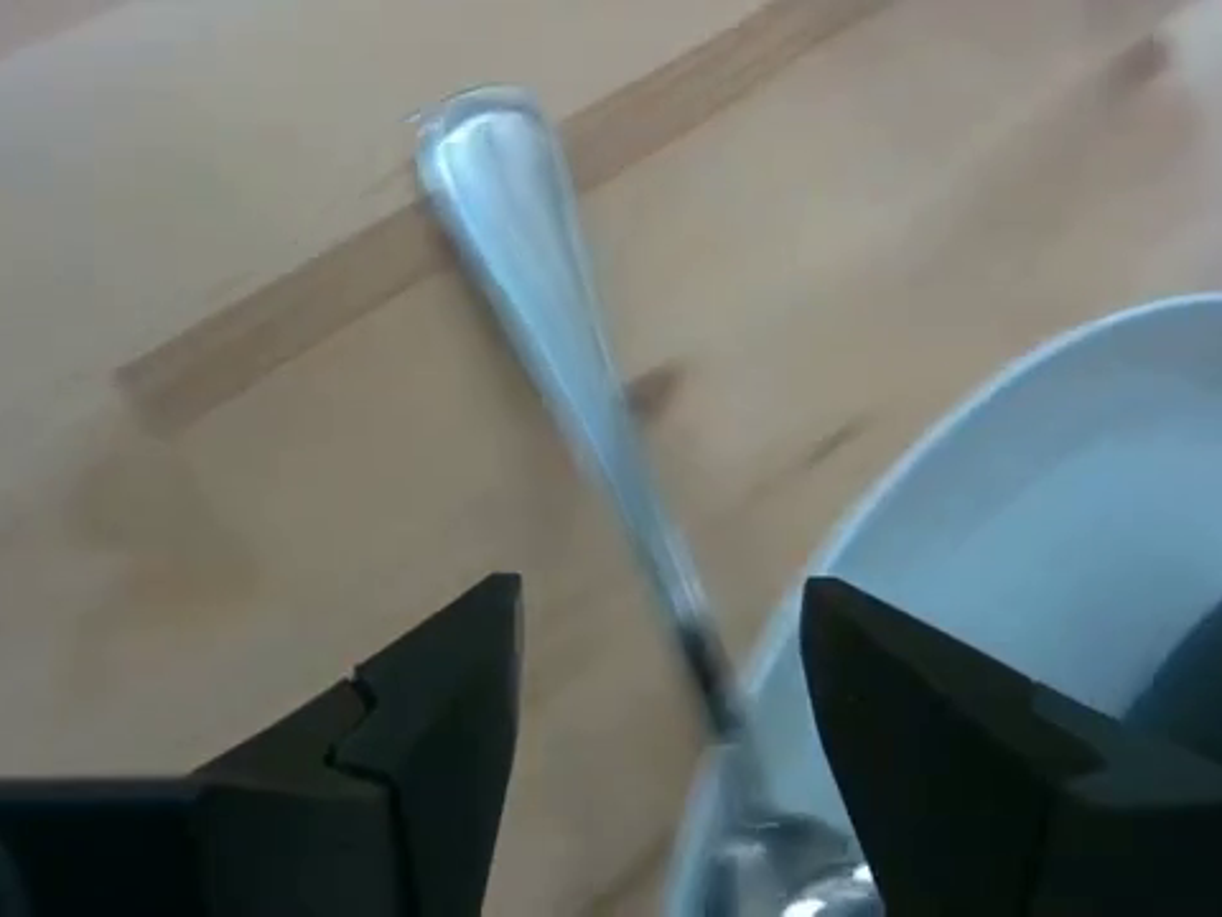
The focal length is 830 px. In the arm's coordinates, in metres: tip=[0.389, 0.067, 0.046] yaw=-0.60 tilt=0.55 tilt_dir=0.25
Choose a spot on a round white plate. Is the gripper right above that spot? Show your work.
Round white plate: pixel (1174, 447)
Going straight down, the gripper lands at: (568, 587)
Gap right in the picture ≈ 0.142 m
Gap up in the picture ≈ 0.028 m
Picture right, in the arm's axes = (cos(yaw), sin(yaw)) = (cos(-0.60), sin(-0.60)) = (0.825, -0.565)
Picture up, in the arm's axes = (-sin(yaw), cos(yaw)) = (0.565, 0.825)
Move = gap right × picture right + gap up × picture up = 0.142 × (0.825, -0.565) + 0.028 × (0.565, 0.825) = (0.133, -0.057) m
Goal = tip + move = (0.389, 0.067) + (0.133, -0.057) = (0.522, 0.010) m
Length of the move = √(0.133² + (-0.057)²) = 0.145 m
Lined up (within 0.02 m)? 0.145 ≥ 0.02, so no
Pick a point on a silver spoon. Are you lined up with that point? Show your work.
Silver spoon: pixel (782, 862)
Going straight down, the gripper lands at: (568, 587)
Gap right in the picture ≈ 0.027 m
Gap up in the picture ≈ -0.042 m
Picture right, in the arm's axes = (cos(yaw), sin(yaw)) = (cos(-0.60), sin(-0.60)) = (0.825, -0.565)
Picture up, in the arm's axes = (-sin(yaw), cos(yaw)) = (0.565, 0.825)
Move = gap right × picture right + gap up × picture up = 0.027 × (0.825, -0.565) + (-0.042) × (0.565, 0.825) = (-0.001, -0.050) m
Goal = tip + move = (0.389, 0.067) + (-0.001, -0.050) = (0.388, 0.017) m
Length of the move = √((-0.001)² + (-0.050)²) = 0.050 m
Lined up (within 0.02 m)? 0.050 ≥ 0.02, so no
